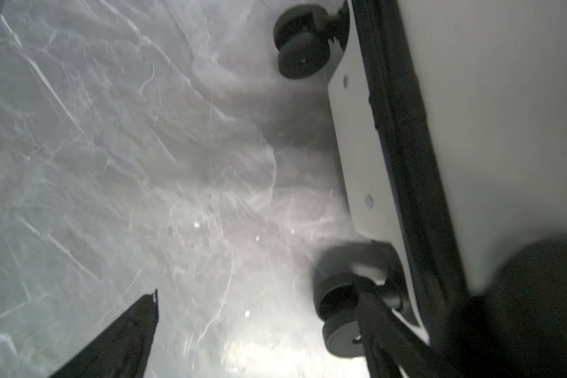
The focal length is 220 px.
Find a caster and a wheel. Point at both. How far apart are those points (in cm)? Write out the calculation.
Caster: at (304, 29), depth ≈ 22.6 cm
Wheel: at (304, 52), depth ≈ 23.4 cm
Difference across the image ≈ 1.8 cm
Depth difference = 23.4 − 22.6 = 0.8 cm
Distance = √(difference across the image² + depth difference²) = √(1.8² + 0.8²) = 2.0 cm
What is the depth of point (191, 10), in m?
0.30
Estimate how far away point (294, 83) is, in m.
0.28
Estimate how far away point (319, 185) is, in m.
0.26
